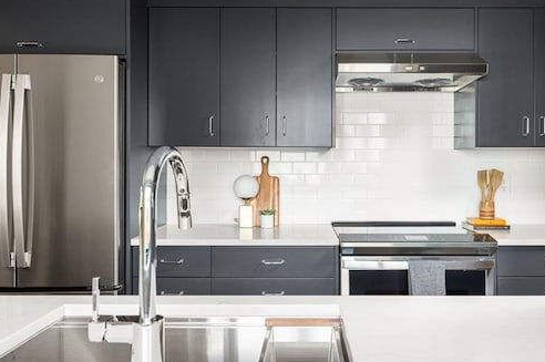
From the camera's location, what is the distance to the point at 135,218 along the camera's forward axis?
2.95 meters

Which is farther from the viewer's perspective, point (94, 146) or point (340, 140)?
point (340, 140)

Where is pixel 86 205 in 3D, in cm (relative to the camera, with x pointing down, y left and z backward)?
(12, 95, -280)

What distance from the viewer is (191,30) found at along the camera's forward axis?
3198mm

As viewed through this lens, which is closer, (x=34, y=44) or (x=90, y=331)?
(x=90, y=331)

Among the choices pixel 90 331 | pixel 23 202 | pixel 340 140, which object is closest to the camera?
pixel 90 331

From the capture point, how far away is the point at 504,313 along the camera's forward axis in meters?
1.33

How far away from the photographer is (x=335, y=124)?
10.7 feet

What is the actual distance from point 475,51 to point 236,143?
60.2 inches

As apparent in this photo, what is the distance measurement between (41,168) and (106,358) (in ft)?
5.38

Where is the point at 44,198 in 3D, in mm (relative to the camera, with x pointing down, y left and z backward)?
(89, 1152, -2788)

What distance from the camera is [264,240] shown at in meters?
2.90

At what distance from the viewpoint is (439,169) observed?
3.48m

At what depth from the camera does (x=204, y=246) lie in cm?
293

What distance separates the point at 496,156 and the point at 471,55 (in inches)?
30.3

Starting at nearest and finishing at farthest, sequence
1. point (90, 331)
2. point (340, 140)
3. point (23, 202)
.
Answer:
point (90, 331) < point (23, 202) < point (340, 140)

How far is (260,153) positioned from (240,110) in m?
0.43

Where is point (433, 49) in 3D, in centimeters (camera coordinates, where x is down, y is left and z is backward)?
(-79, -96, -312)

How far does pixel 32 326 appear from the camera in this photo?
1.34 meters

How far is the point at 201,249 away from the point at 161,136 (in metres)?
0.76

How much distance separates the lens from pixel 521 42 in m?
3.08

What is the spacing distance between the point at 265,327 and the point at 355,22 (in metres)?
2.22

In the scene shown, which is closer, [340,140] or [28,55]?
[28,55]
